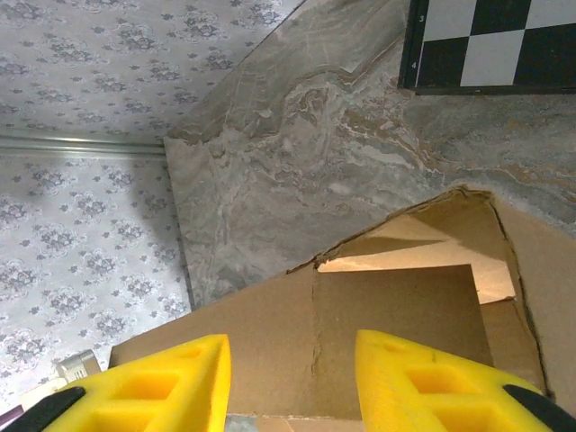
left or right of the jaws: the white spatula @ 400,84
Can't see any white spatula
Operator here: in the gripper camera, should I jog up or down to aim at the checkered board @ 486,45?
up
